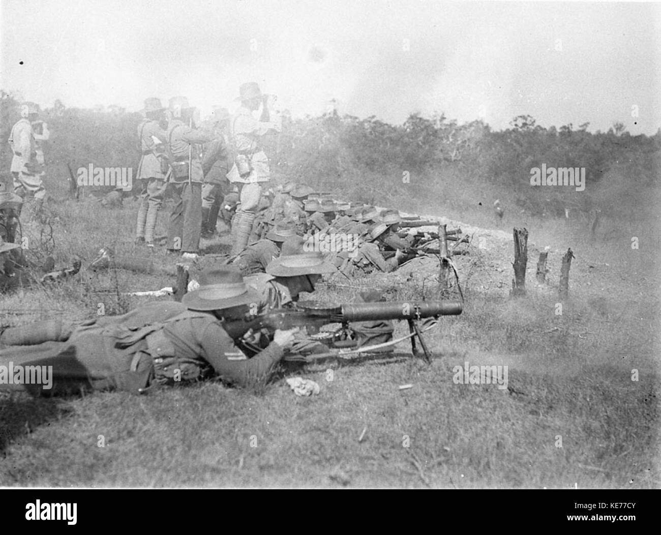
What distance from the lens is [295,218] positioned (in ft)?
37.2

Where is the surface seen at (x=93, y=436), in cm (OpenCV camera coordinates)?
(-174, 124, 403)

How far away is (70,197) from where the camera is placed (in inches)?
588

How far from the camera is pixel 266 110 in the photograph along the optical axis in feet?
34.3

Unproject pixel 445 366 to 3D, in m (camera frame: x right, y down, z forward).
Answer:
(1.18, 1.02, 5.68)

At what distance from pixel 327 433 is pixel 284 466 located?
53cm

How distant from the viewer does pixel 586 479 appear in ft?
13.1

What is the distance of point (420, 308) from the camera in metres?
5.25

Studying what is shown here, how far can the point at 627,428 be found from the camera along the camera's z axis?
15.5 feet

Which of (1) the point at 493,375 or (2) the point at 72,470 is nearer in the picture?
(2) the point at 72,470

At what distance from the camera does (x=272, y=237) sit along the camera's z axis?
7.79 meters

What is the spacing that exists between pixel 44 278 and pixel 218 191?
227 inches

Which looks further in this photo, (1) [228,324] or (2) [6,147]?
(2) [6,147]

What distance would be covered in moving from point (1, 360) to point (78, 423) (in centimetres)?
85

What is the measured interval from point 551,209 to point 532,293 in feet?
48.4

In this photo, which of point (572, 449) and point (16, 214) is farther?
point (16, 214)

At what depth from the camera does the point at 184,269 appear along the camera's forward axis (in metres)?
6.45

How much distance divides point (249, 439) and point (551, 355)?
3.93 meters

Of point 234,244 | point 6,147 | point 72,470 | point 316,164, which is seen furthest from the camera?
point 316,164

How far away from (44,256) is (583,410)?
23.0 ft

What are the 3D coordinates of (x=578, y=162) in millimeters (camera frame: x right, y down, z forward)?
(10846, -4583, 24078)

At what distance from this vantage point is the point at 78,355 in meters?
4.36

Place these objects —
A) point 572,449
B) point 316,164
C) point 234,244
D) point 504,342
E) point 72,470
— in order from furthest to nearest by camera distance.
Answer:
1. point 316,164
2. point 234,244
3. point 504,342
4. point 572,449
5. point 72,470
